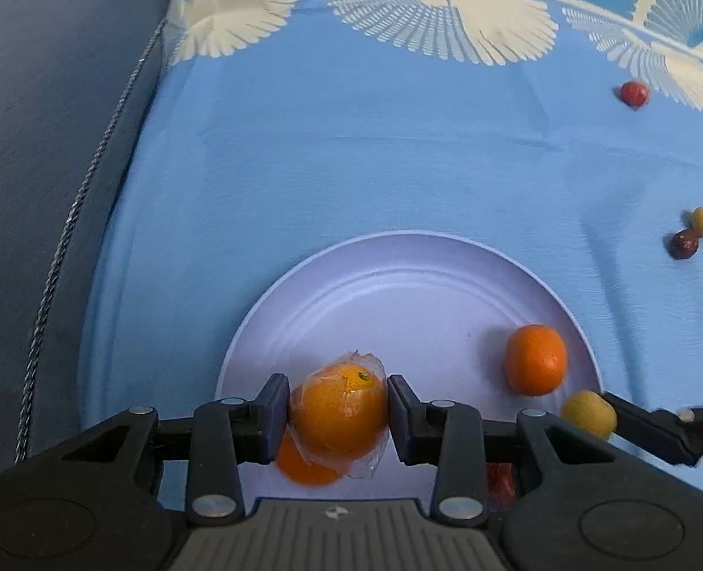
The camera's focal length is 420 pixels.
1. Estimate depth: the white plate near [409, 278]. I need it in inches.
9.1
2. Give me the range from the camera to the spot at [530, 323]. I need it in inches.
8.6
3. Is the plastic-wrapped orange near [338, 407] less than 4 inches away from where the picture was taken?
no
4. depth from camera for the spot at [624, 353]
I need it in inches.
8.8
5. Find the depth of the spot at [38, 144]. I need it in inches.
6.9
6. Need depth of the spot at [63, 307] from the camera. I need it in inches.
7.8
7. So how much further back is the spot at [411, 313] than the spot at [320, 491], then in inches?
1.6
